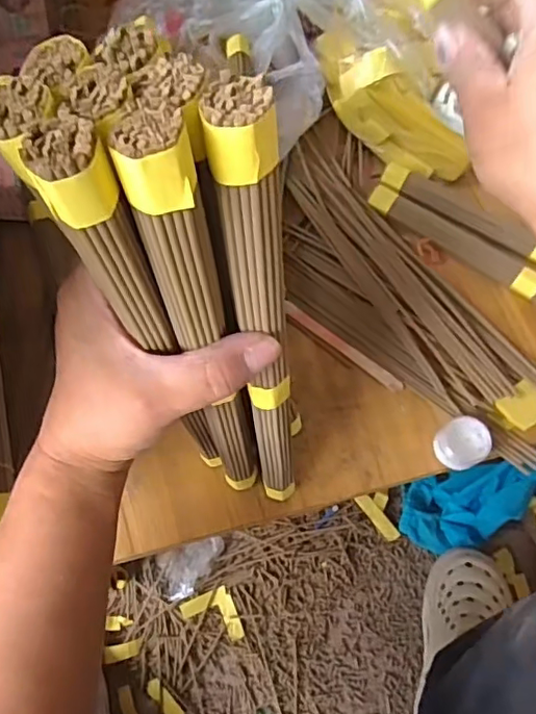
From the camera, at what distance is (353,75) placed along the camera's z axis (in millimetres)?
554

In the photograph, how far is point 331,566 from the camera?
2.696 feet

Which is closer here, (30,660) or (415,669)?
(30,660)

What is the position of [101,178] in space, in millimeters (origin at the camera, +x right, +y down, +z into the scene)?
(-48, -50, 173)

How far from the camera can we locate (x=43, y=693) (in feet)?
0.84

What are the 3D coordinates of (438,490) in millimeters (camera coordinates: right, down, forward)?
(248, 197, 861)

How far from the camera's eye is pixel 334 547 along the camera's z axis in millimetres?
833

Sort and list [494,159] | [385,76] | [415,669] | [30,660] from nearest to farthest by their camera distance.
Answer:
[30,660], [494,159], [385,76], [415,669]

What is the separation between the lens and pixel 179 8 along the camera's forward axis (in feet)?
1.94

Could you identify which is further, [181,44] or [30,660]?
[181,44]

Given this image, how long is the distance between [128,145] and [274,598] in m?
0.74

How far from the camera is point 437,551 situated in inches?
33.32

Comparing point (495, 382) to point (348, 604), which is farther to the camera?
point (348, 604)

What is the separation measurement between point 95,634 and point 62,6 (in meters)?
0.63

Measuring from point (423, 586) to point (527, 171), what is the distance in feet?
2.21

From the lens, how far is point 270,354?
0.26m

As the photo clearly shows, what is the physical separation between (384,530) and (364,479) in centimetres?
44.2

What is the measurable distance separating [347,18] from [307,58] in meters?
0.05

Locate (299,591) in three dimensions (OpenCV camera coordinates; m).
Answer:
(0.044, 0.330, 0.802)

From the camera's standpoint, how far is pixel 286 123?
0.58 meters

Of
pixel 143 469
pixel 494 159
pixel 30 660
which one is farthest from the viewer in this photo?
pixel 143 469

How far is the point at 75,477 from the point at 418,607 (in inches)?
26.82

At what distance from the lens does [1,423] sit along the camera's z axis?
39.9cm
